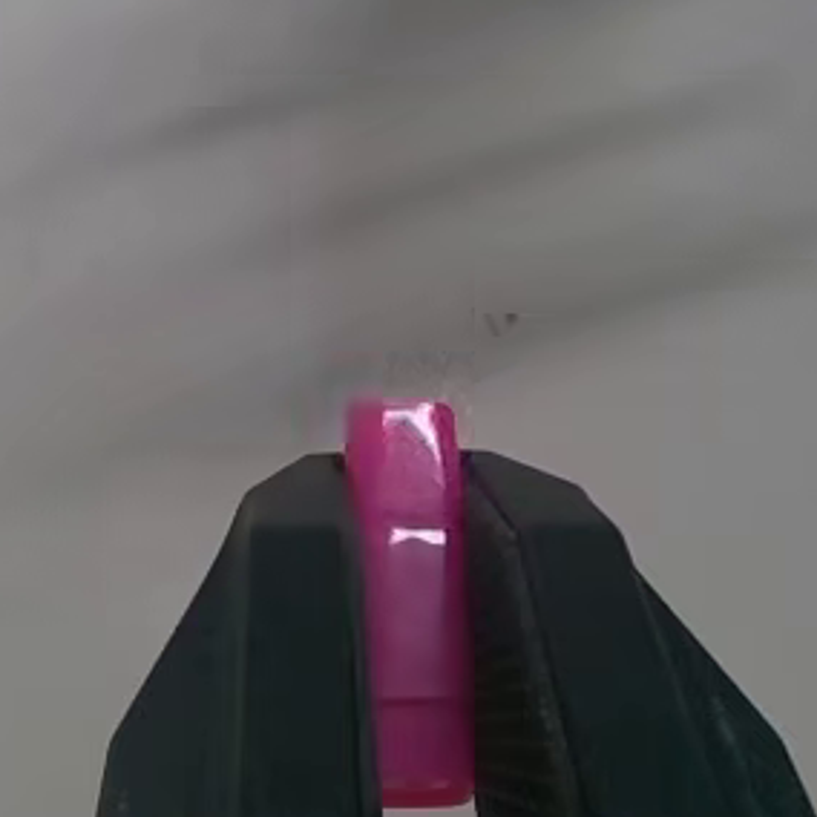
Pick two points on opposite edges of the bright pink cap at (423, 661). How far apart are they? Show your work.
Real size ≈ 3.1 cm
Edge pixels: (397, 403), (439, 806)
Size in the image = √((439 − 397)² + (806 − 403)²) = 405 px
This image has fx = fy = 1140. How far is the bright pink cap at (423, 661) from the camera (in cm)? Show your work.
Distance from the camera = focal length × real size ÷ size in the image = 1140 × 3.1 ÷ 405 = 8.7 cm
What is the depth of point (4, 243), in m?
0.271
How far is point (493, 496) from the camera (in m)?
0.085
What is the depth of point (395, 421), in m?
0.093
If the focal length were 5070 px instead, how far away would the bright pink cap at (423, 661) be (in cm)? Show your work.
Distance from the camera = focal length × real size ÷ size in the image = 5070 × 3.1 ÷ 405 = 38.8 cm
